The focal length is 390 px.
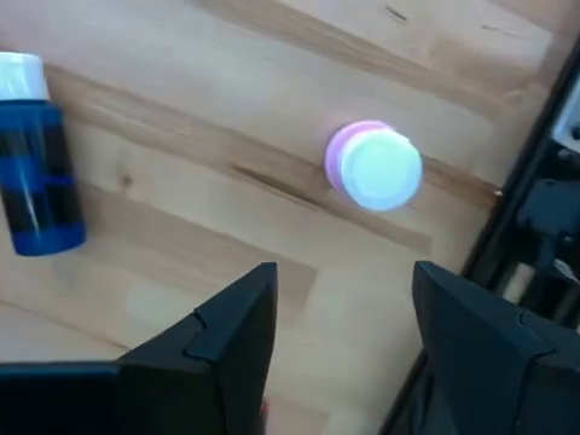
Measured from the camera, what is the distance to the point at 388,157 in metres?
0.125

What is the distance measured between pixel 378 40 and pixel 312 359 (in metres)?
0.196

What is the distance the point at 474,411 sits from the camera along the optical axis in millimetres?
75

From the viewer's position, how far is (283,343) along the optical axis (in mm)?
252

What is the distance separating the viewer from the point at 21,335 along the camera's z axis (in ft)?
0.841

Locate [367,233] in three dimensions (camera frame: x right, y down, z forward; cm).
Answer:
(4.7, 1.0, 23.4)

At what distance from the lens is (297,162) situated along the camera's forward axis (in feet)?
0.739

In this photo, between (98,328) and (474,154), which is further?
(98,328)

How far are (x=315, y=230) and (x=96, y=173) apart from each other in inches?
5.11

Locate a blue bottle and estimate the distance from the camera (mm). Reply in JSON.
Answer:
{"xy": [29, 169], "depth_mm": 201}

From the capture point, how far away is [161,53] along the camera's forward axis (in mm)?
215

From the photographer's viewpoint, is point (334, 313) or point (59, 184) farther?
point (334, 313)

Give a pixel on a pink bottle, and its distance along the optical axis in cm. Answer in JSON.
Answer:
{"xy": [375, 166], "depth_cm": 12.5}

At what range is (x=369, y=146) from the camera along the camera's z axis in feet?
0.408

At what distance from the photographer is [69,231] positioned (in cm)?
21.5

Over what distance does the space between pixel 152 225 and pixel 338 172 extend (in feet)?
0.467

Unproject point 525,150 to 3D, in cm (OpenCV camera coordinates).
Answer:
(13.5, -3.8, 21.6)

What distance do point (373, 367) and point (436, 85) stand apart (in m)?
0.179

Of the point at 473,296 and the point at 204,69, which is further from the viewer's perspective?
the point at 204,69
